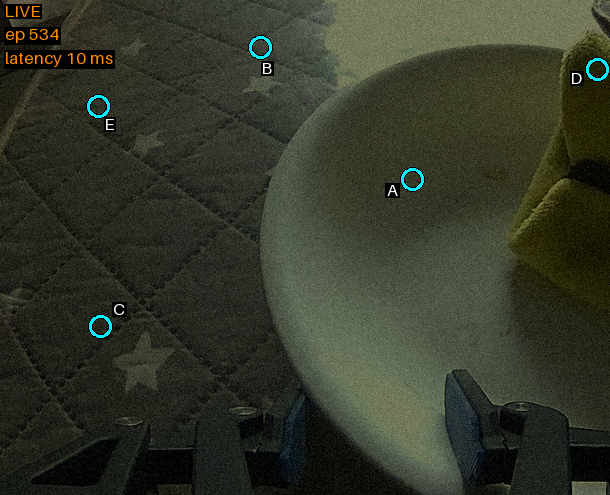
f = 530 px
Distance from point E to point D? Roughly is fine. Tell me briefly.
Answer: Point E lies at a distance from point D of about 29cm.
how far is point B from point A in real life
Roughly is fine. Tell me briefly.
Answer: The segment joining point A and point B has a length of 17cm.
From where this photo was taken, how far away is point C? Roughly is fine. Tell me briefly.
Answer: Relative to the camera, point C sits at a depth of 22cm.
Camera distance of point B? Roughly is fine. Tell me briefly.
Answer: The camera sees point B at a depth of 34cm.
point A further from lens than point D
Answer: yes
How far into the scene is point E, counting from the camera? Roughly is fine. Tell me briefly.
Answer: Looking through the camera, point E is about 32cm away.
